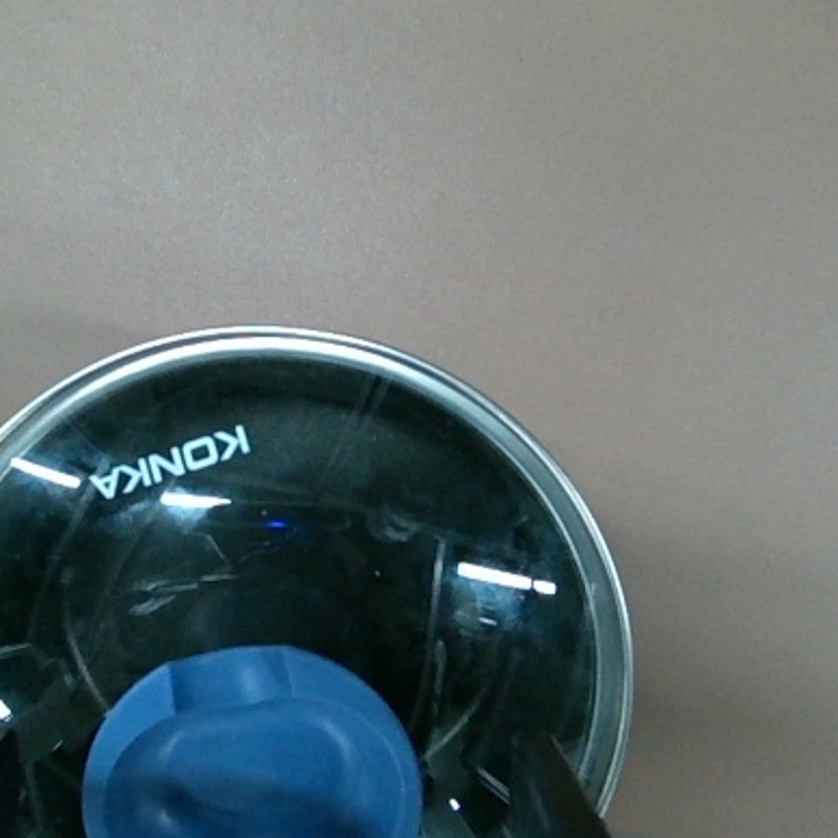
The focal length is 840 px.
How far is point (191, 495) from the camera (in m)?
0.17
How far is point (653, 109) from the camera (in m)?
0.26
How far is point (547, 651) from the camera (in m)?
0.18
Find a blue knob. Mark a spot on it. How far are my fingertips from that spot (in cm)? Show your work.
Where the fingertips would meet: pixel (267, 749), depth ≈ 16.4 cm
Blue knob: pixel (255, 774), depth ≈ 14.1 cm
Forward = object depth − fingertip depth = 14.1 − 16.4 = -2.3 cm
Right of the fingertips ≈ 0.0 cm
Down from the fingertips ≈ -0.5 cm
Straight-line distance = √(forward² + right² + down²) = √((-2.3)² + 0.0² + (-0.5)²) = 2.4 cm
